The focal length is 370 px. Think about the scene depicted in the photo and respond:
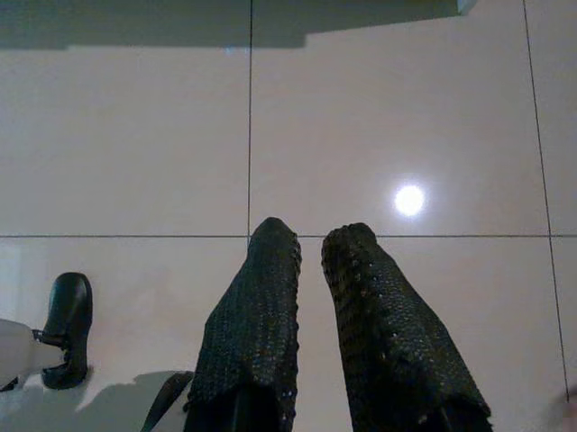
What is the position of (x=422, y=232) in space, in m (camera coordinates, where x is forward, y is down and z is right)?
(0.680, 0.042, 0.257)

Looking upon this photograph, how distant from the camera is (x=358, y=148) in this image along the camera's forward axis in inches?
27.48

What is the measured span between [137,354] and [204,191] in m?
0.313

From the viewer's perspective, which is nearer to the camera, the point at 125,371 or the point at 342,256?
the point at 342,256

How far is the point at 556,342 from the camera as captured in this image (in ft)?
2.161

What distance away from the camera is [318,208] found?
678mm

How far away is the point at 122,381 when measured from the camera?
24.57 inches

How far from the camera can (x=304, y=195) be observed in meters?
0.681

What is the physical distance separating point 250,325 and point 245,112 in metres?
0.684

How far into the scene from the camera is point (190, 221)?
2.194ft

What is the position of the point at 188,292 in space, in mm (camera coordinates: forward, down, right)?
(646, 147, -176)

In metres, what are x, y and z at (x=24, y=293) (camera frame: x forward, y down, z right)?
(0.641, 0.150, -0.469)

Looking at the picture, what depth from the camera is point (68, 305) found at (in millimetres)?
604

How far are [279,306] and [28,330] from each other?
616mm

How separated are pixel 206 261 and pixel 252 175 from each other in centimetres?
18.3

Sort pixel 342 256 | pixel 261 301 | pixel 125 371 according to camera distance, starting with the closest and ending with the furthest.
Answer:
1. pixel 261 301
2. pixel 342 256
3. pixel 125 371

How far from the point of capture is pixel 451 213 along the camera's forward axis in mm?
688

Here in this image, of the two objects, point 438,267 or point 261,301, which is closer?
point 261,301

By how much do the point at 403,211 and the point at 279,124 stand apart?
0.292 metres

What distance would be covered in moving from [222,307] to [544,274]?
794 mm

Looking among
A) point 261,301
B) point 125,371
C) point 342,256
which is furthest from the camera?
point 125,371

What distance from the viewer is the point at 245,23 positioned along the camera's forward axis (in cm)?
73.3

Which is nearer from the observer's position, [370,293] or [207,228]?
[370,293]
